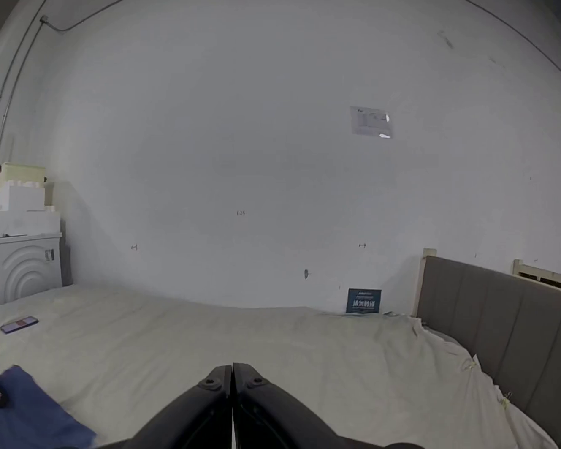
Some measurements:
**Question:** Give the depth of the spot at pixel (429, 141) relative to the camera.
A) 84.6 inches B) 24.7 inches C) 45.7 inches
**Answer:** C) 45.7 inches

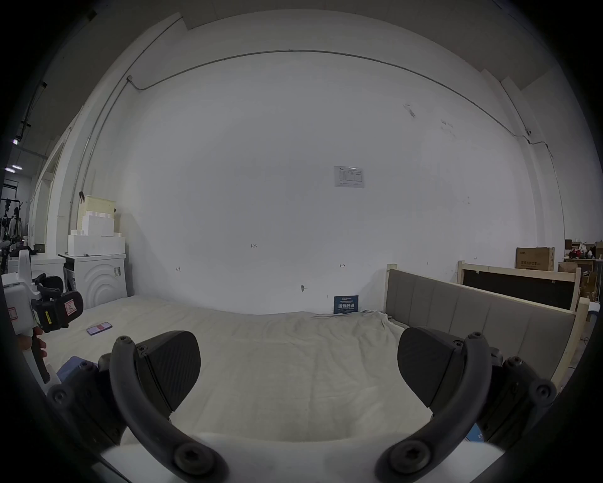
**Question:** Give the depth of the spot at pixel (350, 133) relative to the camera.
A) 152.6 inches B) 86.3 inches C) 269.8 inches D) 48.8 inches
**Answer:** D) 48.8 inches

